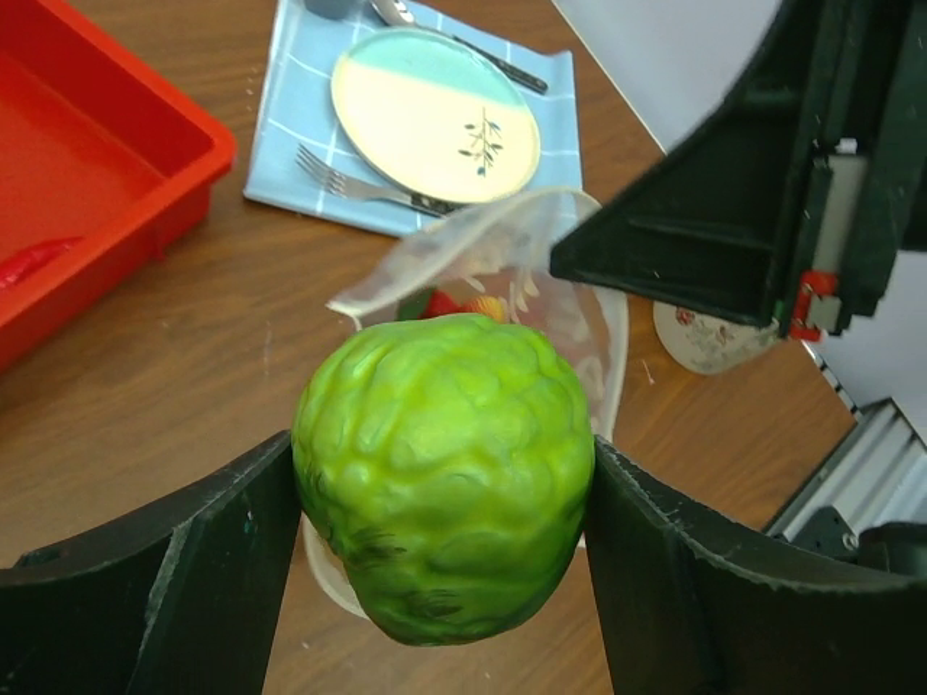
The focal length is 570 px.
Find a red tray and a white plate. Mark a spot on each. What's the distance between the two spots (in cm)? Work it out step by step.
Red tray: pixel (110, 158), depth: about 40.3 cm
White plate: pixel (429, 112), depth: about 53.7 cm
Gap in the image plane: about 23.7 cm
Depth gap = 53.7 - 40.3 = 13.4 cm
Distance = sqrt(gap in the image plane^2 + depth gap^2) = sqrt(23.7^2 + 13.4^2) = 27.2 cm
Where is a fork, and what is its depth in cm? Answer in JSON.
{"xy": [339, 184], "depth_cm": 47.1}
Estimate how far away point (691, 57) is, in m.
0.669
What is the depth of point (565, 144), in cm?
59.6
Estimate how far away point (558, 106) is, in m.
0.616
